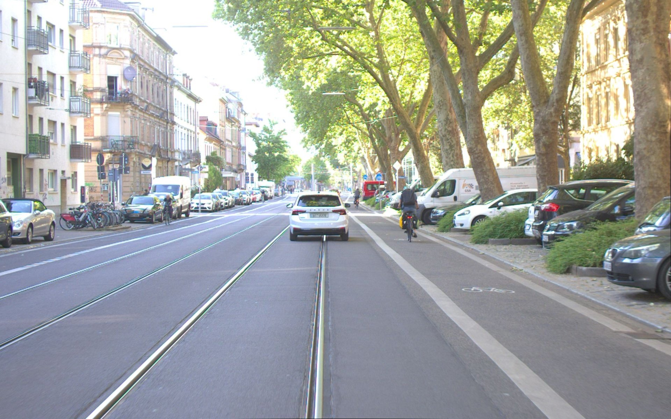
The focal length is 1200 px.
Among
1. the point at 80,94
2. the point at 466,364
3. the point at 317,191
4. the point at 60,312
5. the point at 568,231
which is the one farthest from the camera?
the point at 80,94

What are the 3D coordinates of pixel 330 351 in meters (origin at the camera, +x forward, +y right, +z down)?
(10.91, -0.03, 1.32)

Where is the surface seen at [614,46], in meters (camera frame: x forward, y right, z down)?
(72.49, 17.02, -9.52)

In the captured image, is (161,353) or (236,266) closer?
(161,353)

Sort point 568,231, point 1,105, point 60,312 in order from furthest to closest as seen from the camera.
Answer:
point 1,105
point 568,231
point 60,312

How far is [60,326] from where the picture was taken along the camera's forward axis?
13.0 meters

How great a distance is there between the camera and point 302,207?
33958 millimetres

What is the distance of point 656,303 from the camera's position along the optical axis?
1603 centimetres

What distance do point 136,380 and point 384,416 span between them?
7.70 ft

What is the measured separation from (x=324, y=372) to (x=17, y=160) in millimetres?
49040

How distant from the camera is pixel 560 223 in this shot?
25.2 metres

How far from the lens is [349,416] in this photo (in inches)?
307

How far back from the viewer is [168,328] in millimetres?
12713

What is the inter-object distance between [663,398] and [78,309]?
26.5 feet

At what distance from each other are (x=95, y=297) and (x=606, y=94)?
62.7 m

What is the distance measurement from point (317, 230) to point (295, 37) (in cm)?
3108

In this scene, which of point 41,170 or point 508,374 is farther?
point 41,170

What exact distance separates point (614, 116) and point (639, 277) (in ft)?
191

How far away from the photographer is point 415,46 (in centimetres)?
7078

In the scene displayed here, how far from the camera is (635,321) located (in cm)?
1446

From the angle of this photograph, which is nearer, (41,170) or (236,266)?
(236,266)

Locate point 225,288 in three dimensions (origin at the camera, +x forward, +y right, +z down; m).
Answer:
(17.58, -1.59, 1.21)

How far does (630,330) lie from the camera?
13.6m
